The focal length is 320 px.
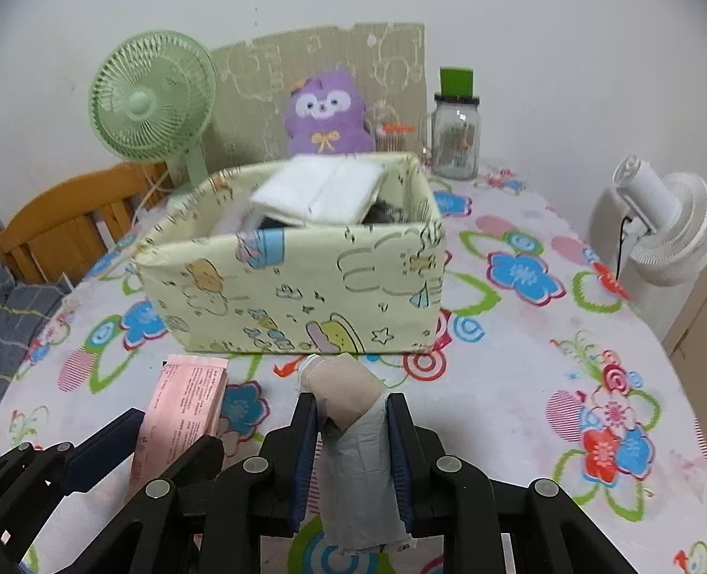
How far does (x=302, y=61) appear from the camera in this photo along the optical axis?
1.614 feet

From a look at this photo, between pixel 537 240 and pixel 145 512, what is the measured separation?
398 millimetres

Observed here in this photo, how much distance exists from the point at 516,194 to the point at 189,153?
1.773ft

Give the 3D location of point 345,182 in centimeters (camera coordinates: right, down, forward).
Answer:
(-0.6, -7.7, 23.0)

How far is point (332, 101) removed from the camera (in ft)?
1.540

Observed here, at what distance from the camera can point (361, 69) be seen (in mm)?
503

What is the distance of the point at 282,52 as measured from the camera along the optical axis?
478 mm

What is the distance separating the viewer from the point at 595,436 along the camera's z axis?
0.479 ft

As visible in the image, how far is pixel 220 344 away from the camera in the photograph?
0.217m

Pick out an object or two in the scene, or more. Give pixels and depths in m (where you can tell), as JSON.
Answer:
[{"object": "pink packet", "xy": [182, 414], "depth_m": 0.124}, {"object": "white fan", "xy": [668, 225]}]

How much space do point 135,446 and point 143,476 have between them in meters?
0.016

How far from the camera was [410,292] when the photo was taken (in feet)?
0.586

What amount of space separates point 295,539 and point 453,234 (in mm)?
320

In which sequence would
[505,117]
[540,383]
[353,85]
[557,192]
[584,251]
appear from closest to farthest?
1. [540,383]
2. [584,251]
3. [353,85]
4. [505,117]
5. [557,192]

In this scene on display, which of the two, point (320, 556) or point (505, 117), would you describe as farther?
point (505, 117)

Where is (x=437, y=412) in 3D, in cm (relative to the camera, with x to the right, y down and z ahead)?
(5.1, 7.5, 18.0)

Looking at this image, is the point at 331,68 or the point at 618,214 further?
the point at 618,214

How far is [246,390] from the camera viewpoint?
0.667ft
